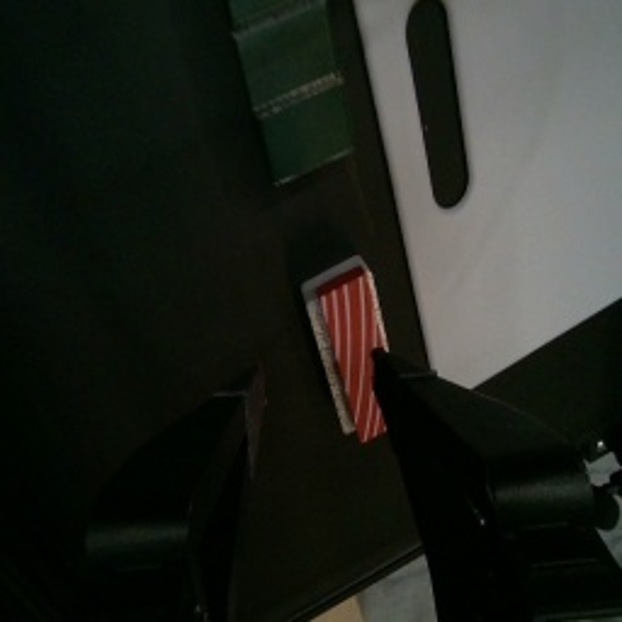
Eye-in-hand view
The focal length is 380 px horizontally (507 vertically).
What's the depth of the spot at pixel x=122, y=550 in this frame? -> Roughly 6.8 centimetres.
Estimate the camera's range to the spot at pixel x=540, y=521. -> That's 7.2 centimetres.
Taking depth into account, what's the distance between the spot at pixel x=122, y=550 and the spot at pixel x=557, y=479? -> That's roughly 8.2 centimetres.
